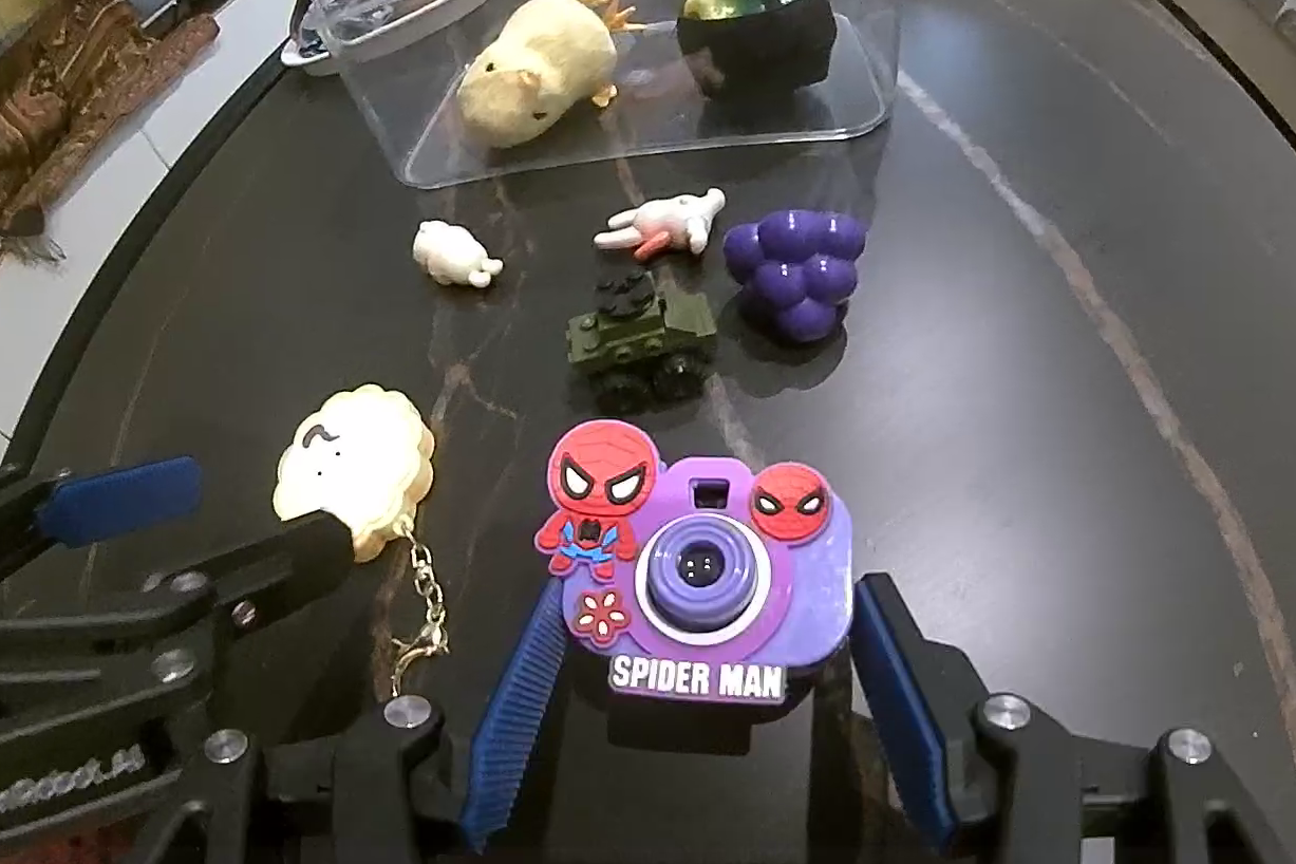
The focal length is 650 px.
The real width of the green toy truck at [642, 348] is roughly 4.0 cm.
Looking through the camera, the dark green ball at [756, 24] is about 19.6 cm away.
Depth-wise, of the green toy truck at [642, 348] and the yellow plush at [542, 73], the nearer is the green toy truck.
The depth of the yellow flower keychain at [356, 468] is 16.7 cm.
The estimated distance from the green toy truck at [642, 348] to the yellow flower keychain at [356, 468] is 9.0 cm.
